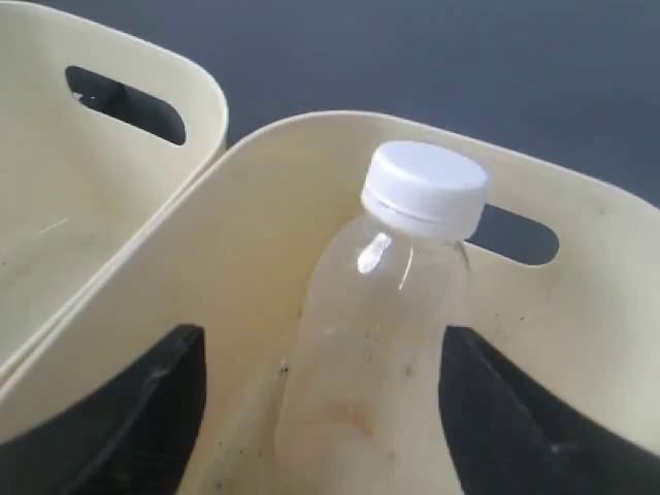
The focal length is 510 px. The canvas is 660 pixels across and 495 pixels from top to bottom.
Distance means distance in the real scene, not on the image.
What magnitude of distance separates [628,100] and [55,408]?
16.75 inches

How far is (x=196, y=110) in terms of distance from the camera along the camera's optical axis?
232mm

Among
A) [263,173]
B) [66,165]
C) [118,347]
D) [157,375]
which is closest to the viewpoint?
[157,375]

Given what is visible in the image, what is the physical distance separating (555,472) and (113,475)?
0.193 feet

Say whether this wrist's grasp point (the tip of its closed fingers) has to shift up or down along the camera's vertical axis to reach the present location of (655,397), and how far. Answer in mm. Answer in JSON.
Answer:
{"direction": "down", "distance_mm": 24}

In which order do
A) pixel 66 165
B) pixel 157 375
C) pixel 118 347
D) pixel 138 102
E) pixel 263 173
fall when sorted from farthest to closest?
pixel 138 102
pixel 66 165
pixel 263 173
pixel 118 347
pixel 157 375

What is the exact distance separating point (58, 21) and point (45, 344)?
17.9 centimetres

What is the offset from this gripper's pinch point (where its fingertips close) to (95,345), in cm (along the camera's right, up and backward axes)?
(-7.5, -0.7, -4.5)

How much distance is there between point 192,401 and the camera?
0.351 feet

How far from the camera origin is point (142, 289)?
0.18m

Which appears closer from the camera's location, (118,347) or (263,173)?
(118,347)

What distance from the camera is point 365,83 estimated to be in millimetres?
450

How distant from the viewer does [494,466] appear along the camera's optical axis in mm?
89

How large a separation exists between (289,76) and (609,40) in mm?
259

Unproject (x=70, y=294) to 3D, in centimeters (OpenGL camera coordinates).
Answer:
(-14.9, -3.9, -29.5)

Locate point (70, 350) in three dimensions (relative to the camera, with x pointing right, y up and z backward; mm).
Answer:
(-79, -38, -157)

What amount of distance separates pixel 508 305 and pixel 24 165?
11.04 inches

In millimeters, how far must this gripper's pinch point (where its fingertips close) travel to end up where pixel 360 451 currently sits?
134

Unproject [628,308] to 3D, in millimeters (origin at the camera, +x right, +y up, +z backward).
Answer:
(113, -31, -193)

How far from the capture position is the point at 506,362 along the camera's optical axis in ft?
0.33

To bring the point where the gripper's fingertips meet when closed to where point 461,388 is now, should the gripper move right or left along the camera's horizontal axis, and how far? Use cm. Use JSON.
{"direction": "right", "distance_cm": 2.8}

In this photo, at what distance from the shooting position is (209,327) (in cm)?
22.5

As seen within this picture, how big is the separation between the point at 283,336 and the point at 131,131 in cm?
13.8

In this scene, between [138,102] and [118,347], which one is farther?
[138,102]

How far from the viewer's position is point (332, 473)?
0.764 ft

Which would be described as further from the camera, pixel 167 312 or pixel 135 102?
pixel 135 102

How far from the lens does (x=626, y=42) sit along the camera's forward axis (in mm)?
377
